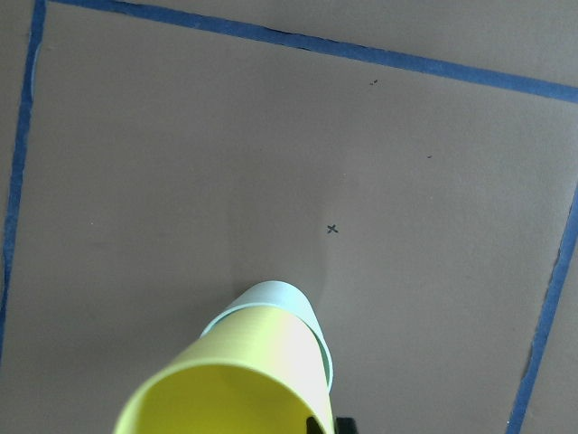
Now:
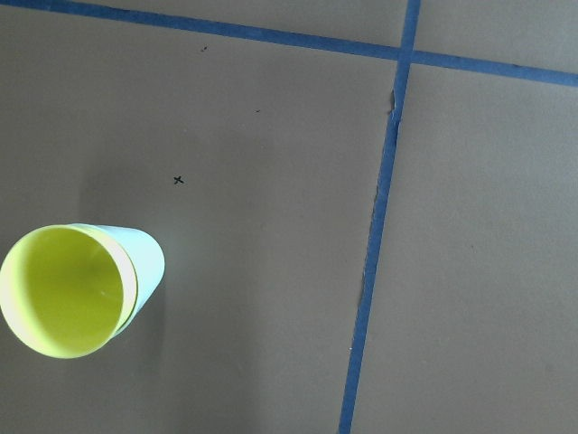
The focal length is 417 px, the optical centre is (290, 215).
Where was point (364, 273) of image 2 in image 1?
[533, 343]
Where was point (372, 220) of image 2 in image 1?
[549, 286]
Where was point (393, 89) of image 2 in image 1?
out of view
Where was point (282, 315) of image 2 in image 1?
[436, 382]
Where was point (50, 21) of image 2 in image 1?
[198, 41]
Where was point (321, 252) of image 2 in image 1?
[486, 318]
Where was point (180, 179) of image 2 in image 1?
[334, 228]
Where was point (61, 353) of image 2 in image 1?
out of view
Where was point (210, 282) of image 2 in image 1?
[360, 342]
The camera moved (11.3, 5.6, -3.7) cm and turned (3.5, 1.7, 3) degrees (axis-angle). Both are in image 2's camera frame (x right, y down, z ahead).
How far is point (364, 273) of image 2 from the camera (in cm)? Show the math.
In image 1: (533, 343)
Lens distortion: small
Corrected for the turn = (533, 343) rotated by (-3.5, -1.7, -3) degrees = (528, 356)
Parallax in x = 528 - 364 = 164 px
Pixels from centre = 528 - 290 = 238 px
Depth = (focal length · move right - pixels from centre · move ahead) / parallax = (417 · 11.3 - 238 · (-3.7)) / 164 = (4712.1 - (-880.6)) / 164 = 5592.7 / 164 = 34.1 cm
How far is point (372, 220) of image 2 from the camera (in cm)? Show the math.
In image 1: (549, 286)
Lens distortion: small
Corrected for the turn = (549, 286) rotated by (-3.5, -1.7, -3) degrees = (539, 298)
Parallax in x = 539 - 372 = 167 px
Pixels from centre = 539 - 290 = 249 px
Depth = (focal length · move right - pixels from centre · move ahead) / parallax = (417 · 11.3 - 249 · (-3.7)) / 167 = (4712.1 - (-921.3)) / 167 = 5633.4 / 167 = 33.7 cm
